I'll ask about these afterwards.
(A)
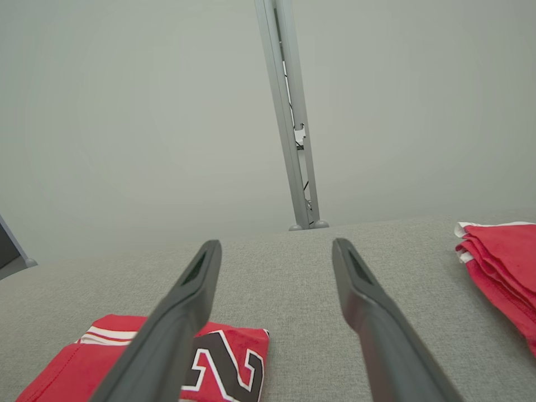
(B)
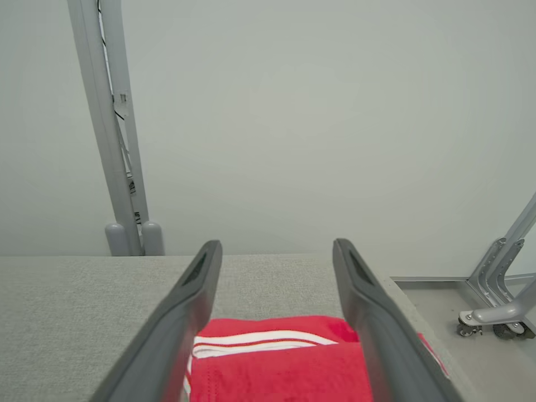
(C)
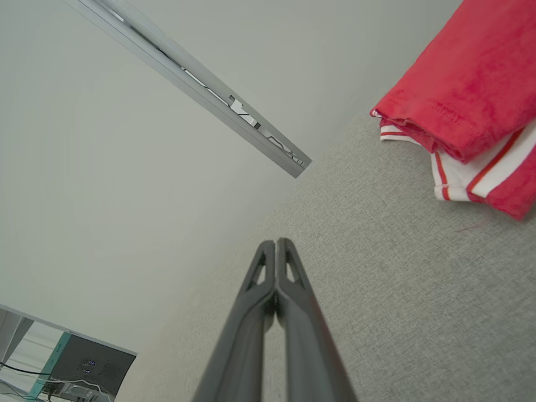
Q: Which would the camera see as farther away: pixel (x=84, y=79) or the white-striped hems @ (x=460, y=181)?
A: Pixel (x=84, y=79)
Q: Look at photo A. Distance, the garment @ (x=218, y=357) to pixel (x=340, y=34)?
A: 61.7 centimeters
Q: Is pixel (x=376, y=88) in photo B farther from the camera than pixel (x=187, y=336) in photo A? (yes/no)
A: Yes
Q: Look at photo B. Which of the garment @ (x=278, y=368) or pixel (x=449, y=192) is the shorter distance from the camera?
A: The garment @ (x=278, y=368)
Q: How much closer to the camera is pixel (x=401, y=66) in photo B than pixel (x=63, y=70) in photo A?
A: 18.8 centimeters
